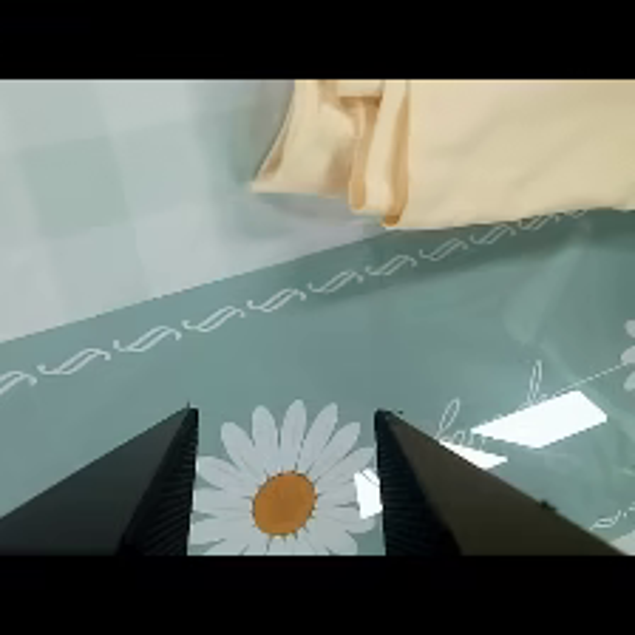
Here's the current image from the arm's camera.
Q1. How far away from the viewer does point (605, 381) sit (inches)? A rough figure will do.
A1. 18 inches, roughly.

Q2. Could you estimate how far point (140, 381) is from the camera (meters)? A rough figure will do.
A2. Maybe 0.33 meters.

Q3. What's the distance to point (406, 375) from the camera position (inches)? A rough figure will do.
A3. It's about 15 inches away.

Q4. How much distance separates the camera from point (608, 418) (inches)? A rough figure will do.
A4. 18 inches.

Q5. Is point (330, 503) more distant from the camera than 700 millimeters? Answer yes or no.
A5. no

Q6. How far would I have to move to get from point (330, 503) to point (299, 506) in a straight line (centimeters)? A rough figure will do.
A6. Approximately 2 centimeters.

